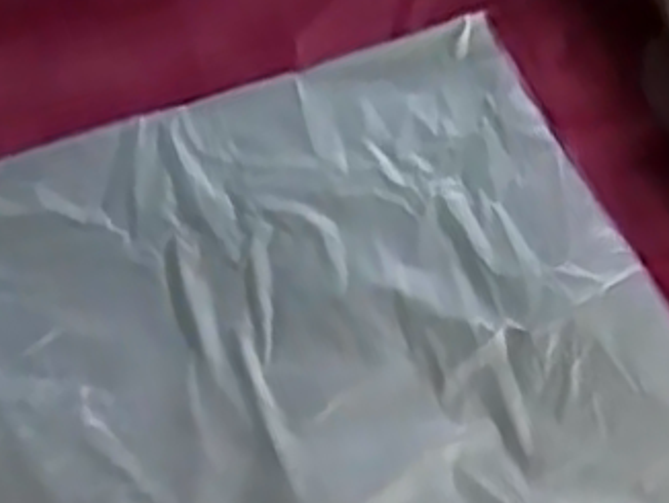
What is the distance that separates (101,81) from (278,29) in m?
0.08

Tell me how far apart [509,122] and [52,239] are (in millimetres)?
183

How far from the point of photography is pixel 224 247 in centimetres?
46.0

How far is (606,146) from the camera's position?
1.622 feet

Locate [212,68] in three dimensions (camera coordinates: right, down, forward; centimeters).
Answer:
(-5.0, -7.5, 50.9)

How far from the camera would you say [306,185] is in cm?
47.7

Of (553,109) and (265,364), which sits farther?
(553,109)

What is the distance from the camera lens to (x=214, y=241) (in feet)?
1.51

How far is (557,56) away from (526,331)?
134 mm

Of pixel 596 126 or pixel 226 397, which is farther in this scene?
pixel 596 126

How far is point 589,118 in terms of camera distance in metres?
0.50

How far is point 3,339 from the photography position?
0.43 m

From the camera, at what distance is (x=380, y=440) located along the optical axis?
0.42 metres

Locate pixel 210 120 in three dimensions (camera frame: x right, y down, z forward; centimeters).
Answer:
(-4.9, -5.2, 49.2)

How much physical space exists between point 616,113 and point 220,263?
0.563 ft

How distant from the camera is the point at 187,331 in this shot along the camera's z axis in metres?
0.44

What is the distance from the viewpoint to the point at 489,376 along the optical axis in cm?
43.2

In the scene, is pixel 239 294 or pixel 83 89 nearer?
pixel 239 294

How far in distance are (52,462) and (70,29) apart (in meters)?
0.20

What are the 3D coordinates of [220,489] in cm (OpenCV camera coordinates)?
(-3.7, 7.7, 40.8)

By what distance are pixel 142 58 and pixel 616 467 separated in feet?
0.80
